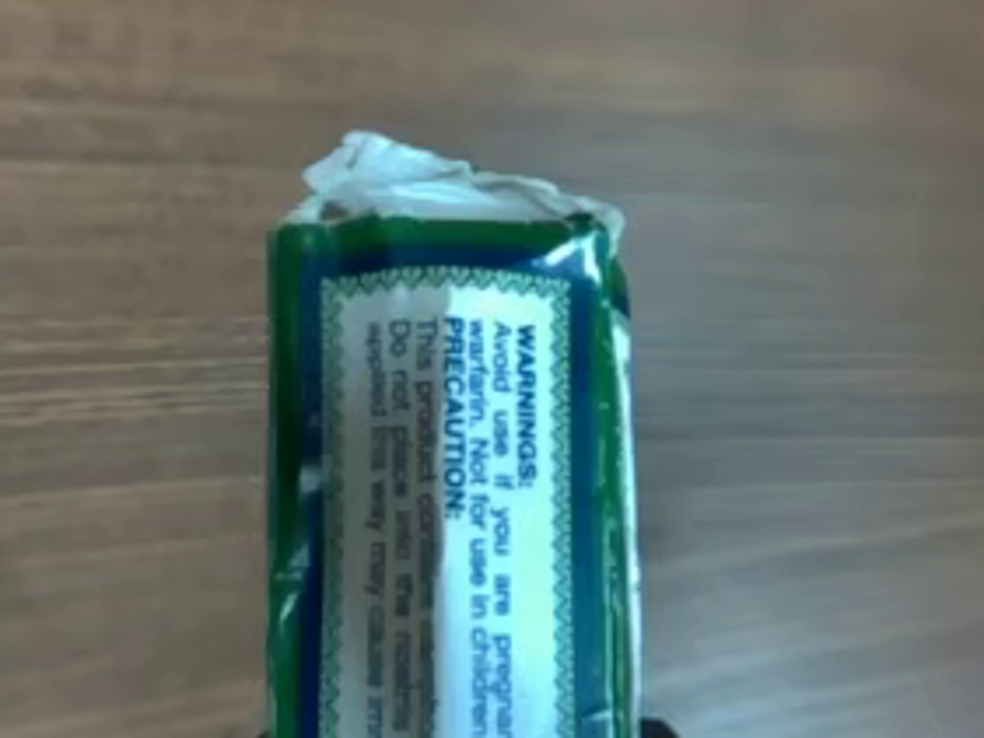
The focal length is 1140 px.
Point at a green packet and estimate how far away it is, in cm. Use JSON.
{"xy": [449, 473], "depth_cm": 7.5}
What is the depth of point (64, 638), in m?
0.23
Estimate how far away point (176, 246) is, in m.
0.23
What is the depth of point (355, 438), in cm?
7.7
